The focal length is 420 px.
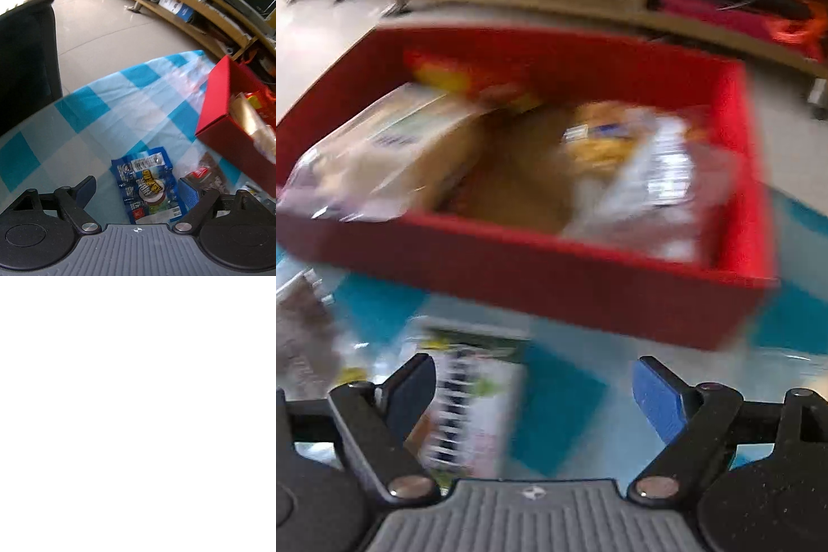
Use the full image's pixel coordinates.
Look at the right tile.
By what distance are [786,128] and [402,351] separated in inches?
31.80

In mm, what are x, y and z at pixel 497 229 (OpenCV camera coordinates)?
(-22, -19, 168)

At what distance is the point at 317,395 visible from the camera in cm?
18.4

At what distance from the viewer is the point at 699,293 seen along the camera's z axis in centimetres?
16.7

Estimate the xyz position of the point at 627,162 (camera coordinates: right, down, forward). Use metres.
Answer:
(0.042, -0.063, 0.226)

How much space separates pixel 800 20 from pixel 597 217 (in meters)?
0.72

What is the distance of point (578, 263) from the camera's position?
170 millimetres

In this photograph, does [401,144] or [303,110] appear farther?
[303,110]

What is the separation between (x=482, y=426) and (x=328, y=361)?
9.2 centimetres

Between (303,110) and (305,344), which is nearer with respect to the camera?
(305,344)

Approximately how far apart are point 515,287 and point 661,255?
0.07 meters

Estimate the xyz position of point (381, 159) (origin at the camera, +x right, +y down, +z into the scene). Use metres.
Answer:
(-0.079, -0.054, 0.179)

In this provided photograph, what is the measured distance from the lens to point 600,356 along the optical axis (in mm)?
213

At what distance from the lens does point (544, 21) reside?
88.4cm

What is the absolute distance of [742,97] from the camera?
22.1 cm

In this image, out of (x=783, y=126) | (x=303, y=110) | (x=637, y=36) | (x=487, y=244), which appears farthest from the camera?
(x=637, y=36)

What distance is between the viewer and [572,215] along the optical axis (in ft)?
0.84

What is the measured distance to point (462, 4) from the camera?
3.196 ft

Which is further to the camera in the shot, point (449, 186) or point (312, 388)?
point (449, 186)

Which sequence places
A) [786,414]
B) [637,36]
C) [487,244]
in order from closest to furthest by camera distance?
[786,414], [487,244], [637,36]

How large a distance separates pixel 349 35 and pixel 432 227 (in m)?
1.16

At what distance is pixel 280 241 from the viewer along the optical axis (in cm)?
23.0

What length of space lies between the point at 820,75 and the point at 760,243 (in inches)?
28.46
